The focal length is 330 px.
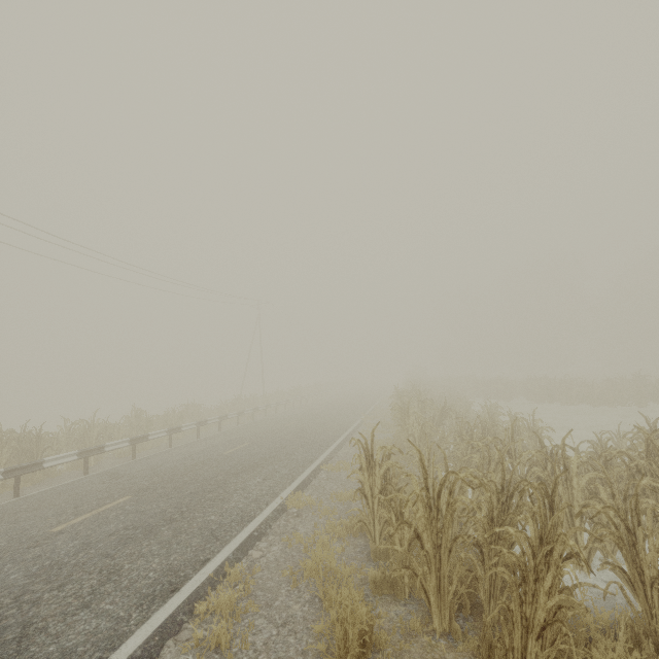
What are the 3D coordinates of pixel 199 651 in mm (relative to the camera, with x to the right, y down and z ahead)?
(-1388, 3429, 3512)

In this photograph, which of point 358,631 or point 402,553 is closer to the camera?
point 358,631

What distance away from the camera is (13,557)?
524 cm

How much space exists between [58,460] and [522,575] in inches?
491

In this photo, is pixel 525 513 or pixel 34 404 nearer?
pixel 525 513

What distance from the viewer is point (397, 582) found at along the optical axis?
4121 millimetres

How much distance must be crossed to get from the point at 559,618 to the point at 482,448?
3.19 meters

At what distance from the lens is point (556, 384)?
76.3 ft

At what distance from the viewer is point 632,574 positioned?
3.34 meters

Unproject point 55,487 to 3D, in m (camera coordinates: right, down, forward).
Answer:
(-7.82, 4.50, 9.39)

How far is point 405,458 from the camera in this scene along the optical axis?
10203mm

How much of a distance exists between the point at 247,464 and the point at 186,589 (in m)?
5.84

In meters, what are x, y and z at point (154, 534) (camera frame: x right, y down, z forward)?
(-3.07, 3.62, 5.80)

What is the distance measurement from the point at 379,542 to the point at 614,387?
2319 centimetres

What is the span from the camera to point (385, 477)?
5.45 meters

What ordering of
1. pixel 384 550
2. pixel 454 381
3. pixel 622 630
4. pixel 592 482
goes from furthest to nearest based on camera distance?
pixel 454 381, pixel 592 482, pixel 384 550, pixel 622 630

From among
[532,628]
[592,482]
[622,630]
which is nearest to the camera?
[532,628]

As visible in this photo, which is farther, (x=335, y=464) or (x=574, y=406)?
(x=574, y=406)

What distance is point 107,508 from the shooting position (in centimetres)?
714

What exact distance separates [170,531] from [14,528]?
3310 mm

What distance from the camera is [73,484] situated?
31.1 feet

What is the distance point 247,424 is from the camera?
1975 centimetres
